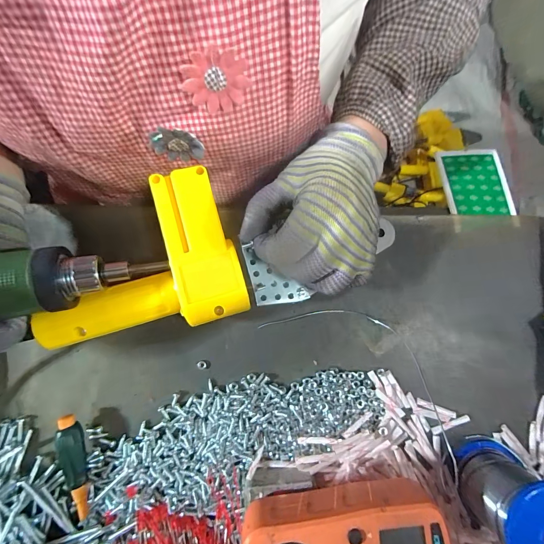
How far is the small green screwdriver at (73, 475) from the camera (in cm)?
21.5
